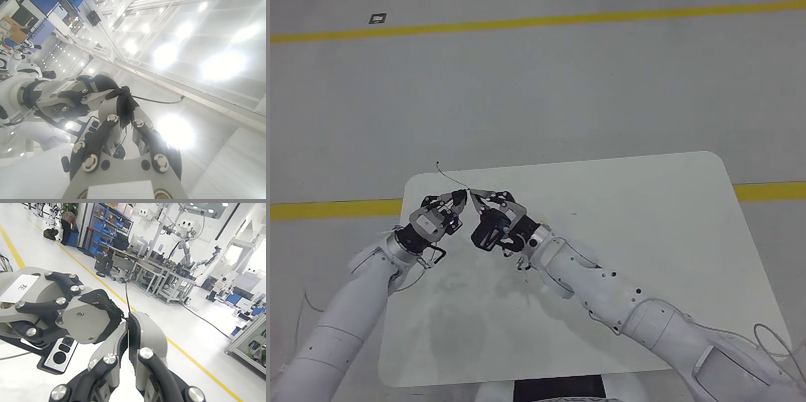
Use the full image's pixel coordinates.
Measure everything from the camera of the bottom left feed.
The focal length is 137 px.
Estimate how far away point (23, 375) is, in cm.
33.0
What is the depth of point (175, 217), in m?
4.164
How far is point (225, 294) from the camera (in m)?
5.870
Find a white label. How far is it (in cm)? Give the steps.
Pixel: (17, 287)
Edges: (5, 302), (32, 275)
Size in the image = √((32 − 5)² + (302 − 275)²) = 38 px
Physical size ≈ 3.8 cm
Distance from the camera = focal length × physical size ÷ size in the image = 137 × 3.8 ÷ 38 = 13.7 cm
